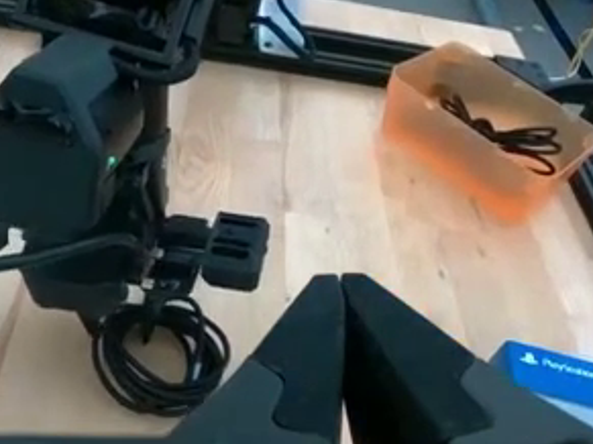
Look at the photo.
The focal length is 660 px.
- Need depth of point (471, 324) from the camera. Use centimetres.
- 52.7 centimetres.
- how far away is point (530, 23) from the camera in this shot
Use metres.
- 2.832 metres.
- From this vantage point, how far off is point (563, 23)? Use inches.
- 114.1 inches.
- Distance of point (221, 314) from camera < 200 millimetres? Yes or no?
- No.
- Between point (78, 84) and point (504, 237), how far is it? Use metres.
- 0.450 metres.
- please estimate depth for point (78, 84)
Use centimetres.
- 25.3 centimetres.
